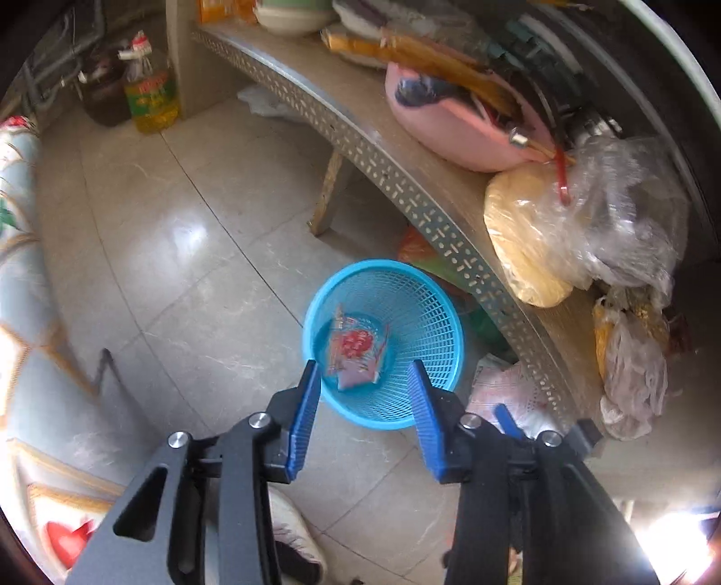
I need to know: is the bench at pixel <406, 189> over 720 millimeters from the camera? Nope.
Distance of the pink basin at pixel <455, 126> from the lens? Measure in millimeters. 227 millimeters, roughly.
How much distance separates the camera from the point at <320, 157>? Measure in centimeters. Around 68.8 centimeters.
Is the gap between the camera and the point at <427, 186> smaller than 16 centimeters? Nope.
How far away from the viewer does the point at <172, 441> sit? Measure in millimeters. Approximately 62 millimeters.
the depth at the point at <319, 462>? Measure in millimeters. It's 494 millimeters away.
